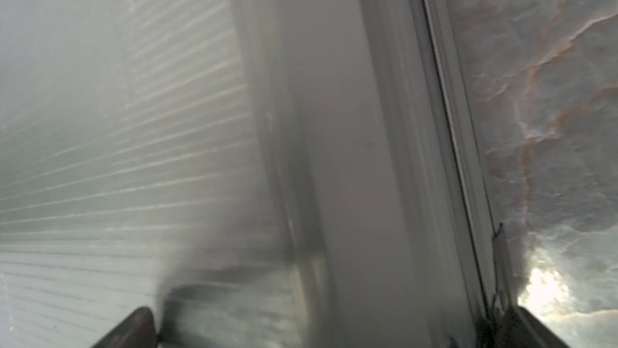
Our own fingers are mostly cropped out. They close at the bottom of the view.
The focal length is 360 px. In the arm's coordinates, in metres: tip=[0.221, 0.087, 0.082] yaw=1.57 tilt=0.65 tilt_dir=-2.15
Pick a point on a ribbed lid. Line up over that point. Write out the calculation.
Ribbed lid: pixel (90, 93)
Spot straight below the gripper: (328, 330)
Error right in the image ≈ -0.067 m
Error up in the image ≈ 0.058 m
Image right, in the arm's axes = (cos(yaw), sin(yaw)) = (cos(1.57), sin(1.57)) = (0.001, 1.000)
Image up, in the arm's axes = (-sin(yaw), cos(yaw)) = (-1.000, 0.001)
Move = error right · image right + error up · image up = -0.067 · (0.001, 1.000) + 0.058 · (-1.000, 0.001) = (-0.058, -0.067) m
New position = tip + move = (0.221, 0.087) + (-0.058, -0.067) = (0.163, 0.020) m
Length of the move = √((-0.058)² + (-0.067)²) = 0.089 m
Lined up before moving (within 0.02 m)? 0.089 ≥ 0.02, so no
